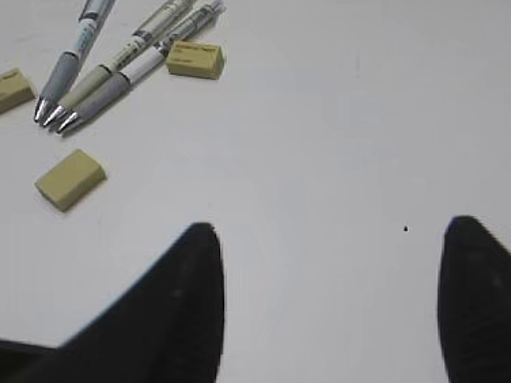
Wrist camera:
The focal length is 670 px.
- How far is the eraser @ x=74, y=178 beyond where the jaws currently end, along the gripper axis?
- 233 mm.
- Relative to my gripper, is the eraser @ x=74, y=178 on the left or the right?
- Left.
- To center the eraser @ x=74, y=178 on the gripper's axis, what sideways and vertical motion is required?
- 141 mm to the left, then 103 mm down.
